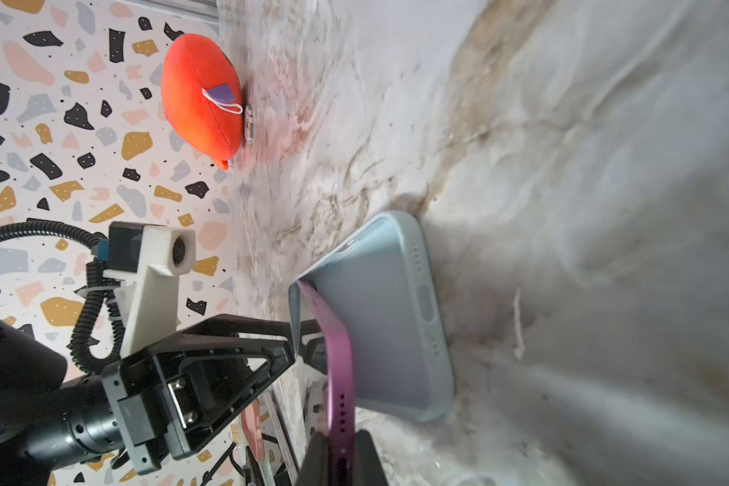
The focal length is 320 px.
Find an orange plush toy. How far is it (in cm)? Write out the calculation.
Pixel: (201, 85)
Edges: (163, 101), (242, 101)
Span in pixels = 242 − 163 = 79 px
Real span ≈ 8.9 cm
Distance = focal length × real span / span in pixels = 320 × 8.9 / 79 = 36.1 cm
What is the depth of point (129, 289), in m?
0.222
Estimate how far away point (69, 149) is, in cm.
56.9
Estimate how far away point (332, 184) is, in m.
0.189
